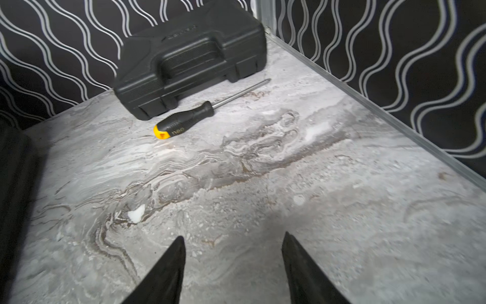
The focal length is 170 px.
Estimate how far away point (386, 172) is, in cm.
16.1
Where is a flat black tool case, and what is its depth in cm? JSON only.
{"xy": [189, 60], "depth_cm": 26.8}
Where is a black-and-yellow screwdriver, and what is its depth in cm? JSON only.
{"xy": [183, 120], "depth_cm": 23.9}
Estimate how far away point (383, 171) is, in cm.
16.2
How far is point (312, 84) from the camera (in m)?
0.24
